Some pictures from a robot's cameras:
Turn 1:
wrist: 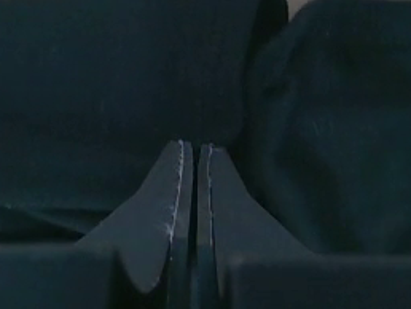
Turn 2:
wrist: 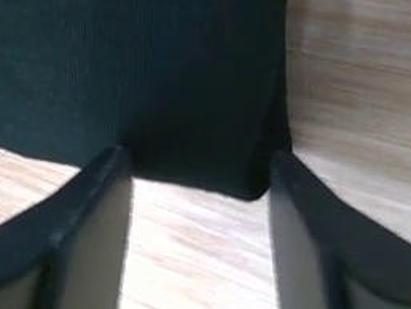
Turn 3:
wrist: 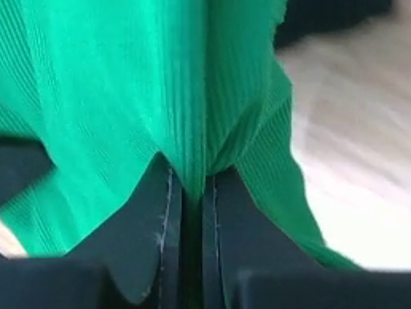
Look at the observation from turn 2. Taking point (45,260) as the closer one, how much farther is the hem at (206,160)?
The gap is 8.0 centimetres.
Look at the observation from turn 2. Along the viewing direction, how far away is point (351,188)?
About 15.9 centimetres.
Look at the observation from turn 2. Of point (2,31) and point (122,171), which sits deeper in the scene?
It's point (2,31).
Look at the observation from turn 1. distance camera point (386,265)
Close to 3.6 centimetres.
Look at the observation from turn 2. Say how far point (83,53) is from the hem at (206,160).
Close to 4.2 centimetres.
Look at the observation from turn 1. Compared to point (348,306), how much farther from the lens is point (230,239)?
The gap is 5.6 centimetres.
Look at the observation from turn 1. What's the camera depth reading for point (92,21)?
I'd say 20.2 centimetres.
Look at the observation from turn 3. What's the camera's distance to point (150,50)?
12.0 centimetres from the camera.
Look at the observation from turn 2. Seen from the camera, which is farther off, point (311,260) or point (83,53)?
Point (83,53), by depth.
